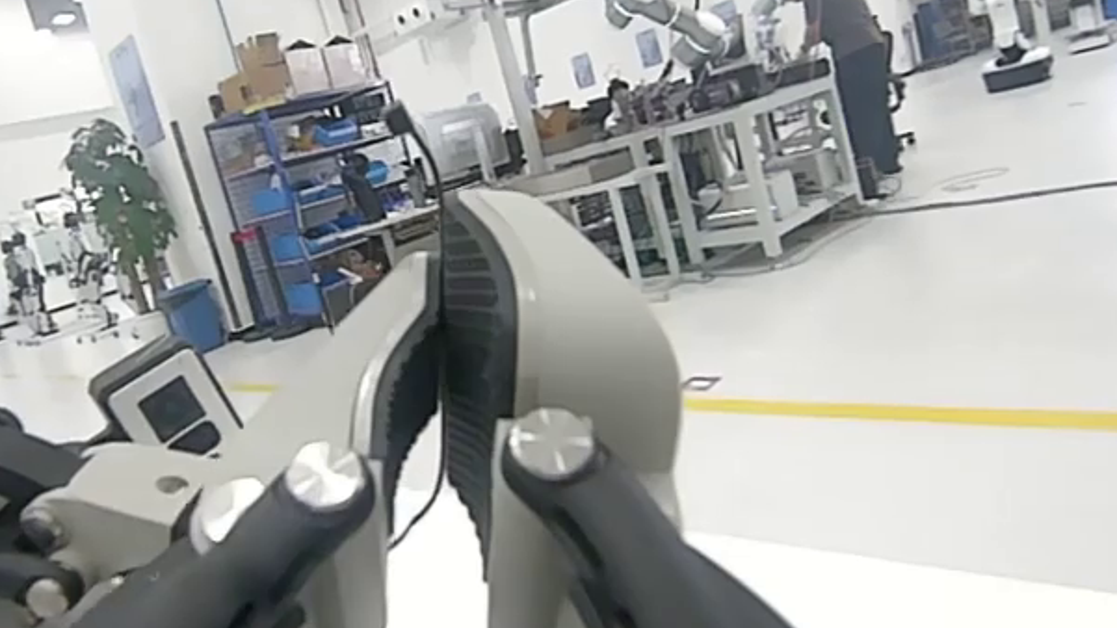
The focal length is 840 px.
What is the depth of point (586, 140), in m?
4.555
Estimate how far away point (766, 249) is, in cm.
406.5
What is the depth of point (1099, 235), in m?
3.139
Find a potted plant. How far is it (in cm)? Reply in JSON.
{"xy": [112, 177], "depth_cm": 490.9}
